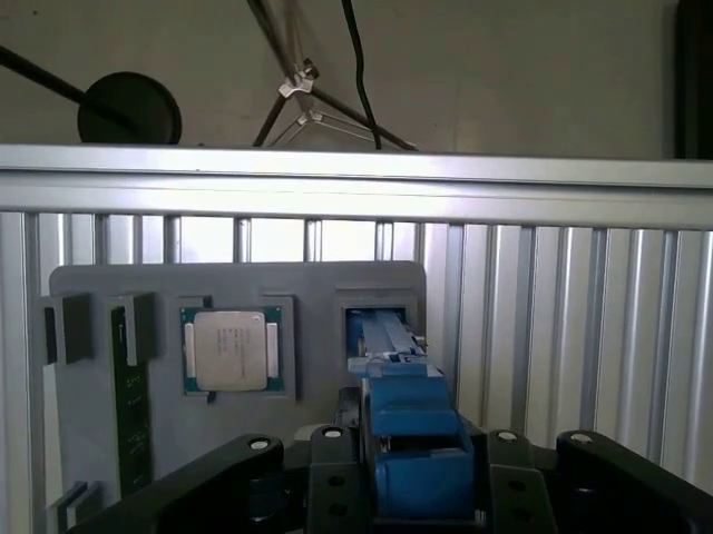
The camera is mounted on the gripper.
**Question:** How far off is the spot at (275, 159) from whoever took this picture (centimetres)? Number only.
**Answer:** 24.4

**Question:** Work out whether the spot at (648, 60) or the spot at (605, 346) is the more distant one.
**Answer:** spot at (648, 60)

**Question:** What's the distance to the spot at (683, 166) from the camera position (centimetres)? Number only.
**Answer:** 24.4

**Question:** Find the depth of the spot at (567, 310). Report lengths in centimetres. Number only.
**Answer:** 24.8

